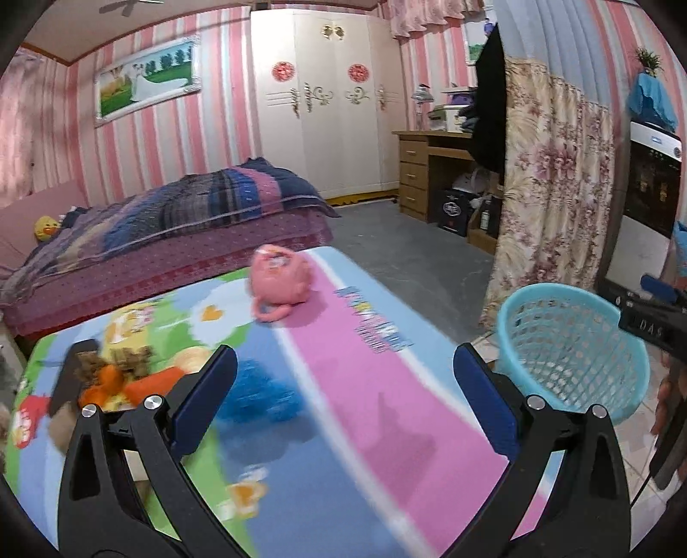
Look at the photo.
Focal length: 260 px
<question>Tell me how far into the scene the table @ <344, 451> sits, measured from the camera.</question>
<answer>180 millimeters</answer>
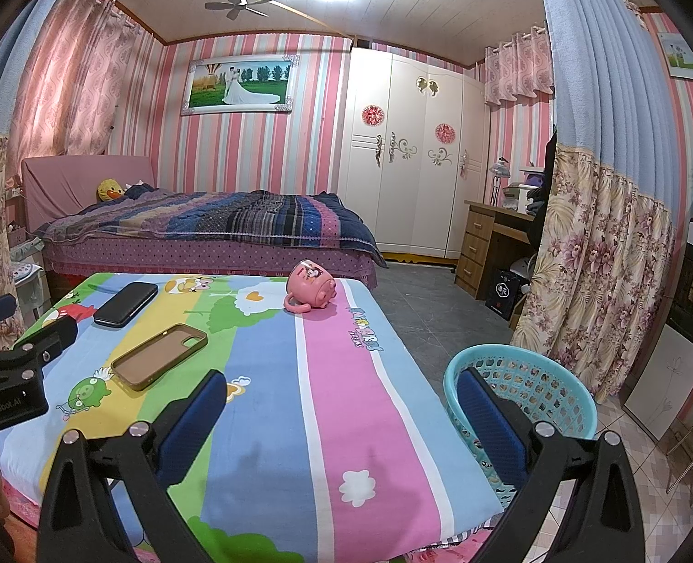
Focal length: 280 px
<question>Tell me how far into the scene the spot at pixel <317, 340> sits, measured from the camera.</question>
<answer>419 millimeters</answer>
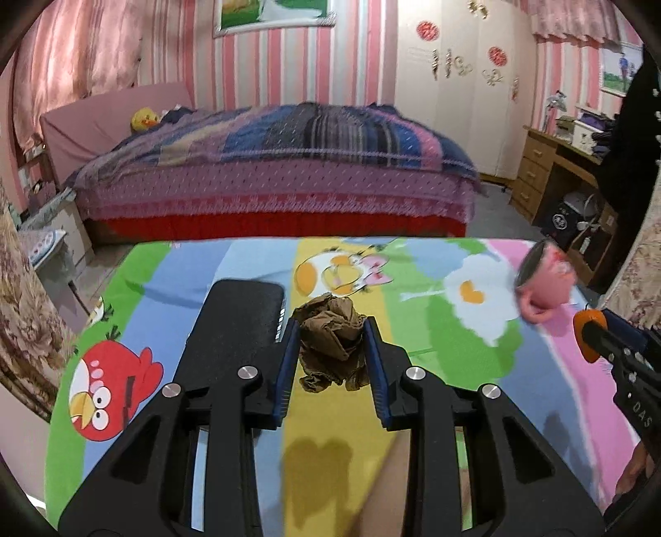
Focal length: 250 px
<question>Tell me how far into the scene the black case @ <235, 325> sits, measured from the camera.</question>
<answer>211 millimeters</answer>
